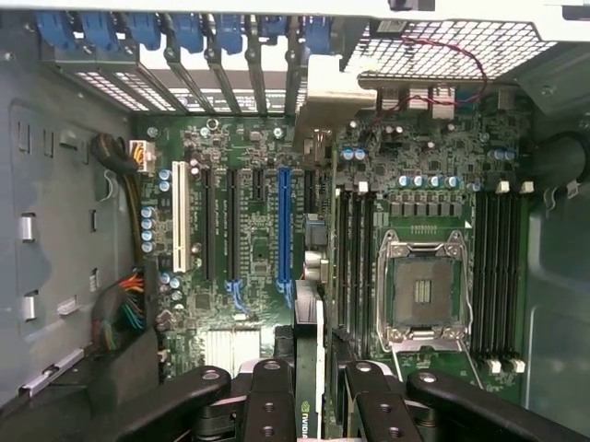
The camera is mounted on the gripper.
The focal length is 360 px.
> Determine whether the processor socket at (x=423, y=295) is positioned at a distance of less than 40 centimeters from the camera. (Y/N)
Y.
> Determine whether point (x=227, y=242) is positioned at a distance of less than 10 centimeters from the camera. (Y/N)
N.
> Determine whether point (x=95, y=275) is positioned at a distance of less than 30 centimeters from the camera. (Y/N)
Y.
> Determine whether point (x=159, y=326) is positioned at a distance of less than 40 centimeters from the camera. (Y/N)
Y.
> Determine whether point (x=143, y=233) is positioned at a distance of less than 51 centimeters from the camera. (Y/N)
Y.
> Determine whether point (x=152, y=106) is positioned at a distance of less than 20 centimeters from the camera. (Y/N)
N.
